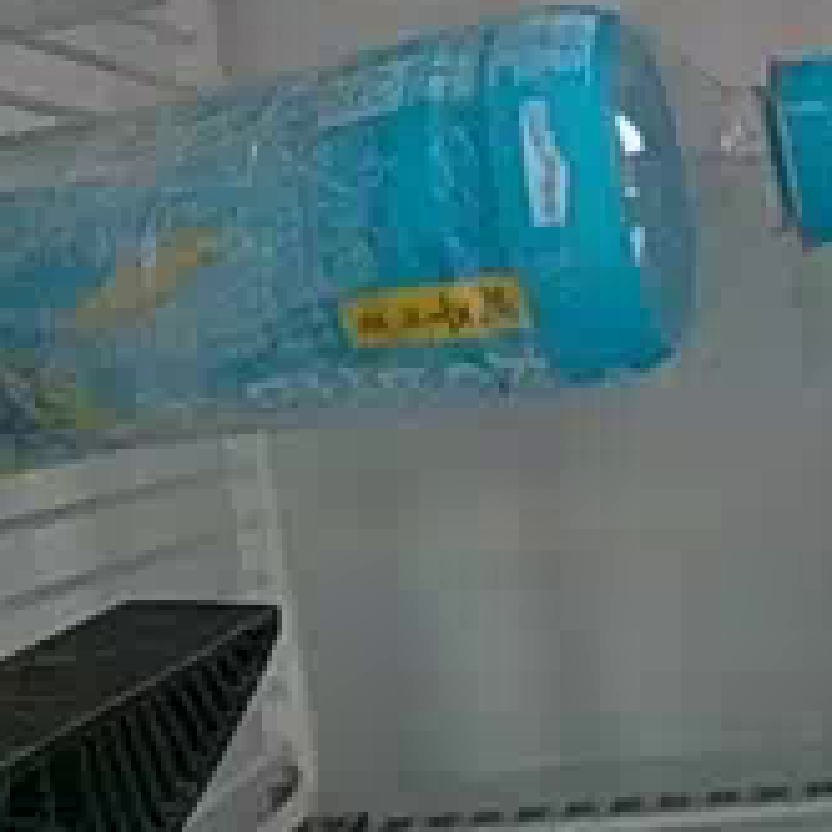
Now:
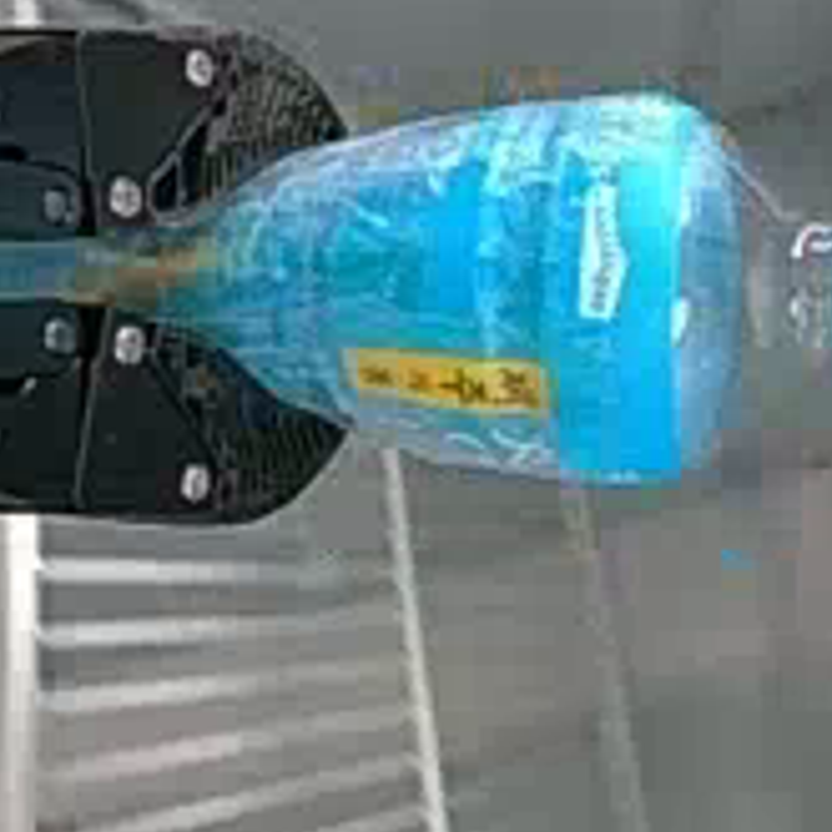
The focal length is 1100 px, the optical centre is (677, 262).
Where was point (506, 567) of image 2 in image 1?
[62, 28]
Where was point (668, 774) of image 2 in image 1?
hidden
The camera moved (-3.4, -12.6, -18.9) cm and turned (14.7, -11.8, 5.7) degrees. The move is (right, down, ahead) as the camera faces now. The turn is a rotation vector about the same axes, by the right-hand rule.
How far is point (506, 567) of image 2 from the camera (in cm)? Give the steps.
Match in image 1: (62, 28)
Lens distortion: small
Corrected for the turn = (62, 28) rotated by (-14.7, 11.8, -5.7) degrees = (334, 367)
Parallax in y = 367 - 567 = -200 px
Pixels from centre = 367 - 262 = 105 px
Depth = (focal length * move down - pixels from centre * move ahead) / parallax = (1100 * (-12.6) - 105 * (-18.9)) / (-200) = (-13860 - (-1984.5)) / (-200) = -11875.5 / (-200) = 59.4 cm
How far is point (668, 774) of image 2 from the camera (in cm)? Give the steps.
Match in image 1: hidden, so can't triangulate
Depth by eye: about 54.6 cm
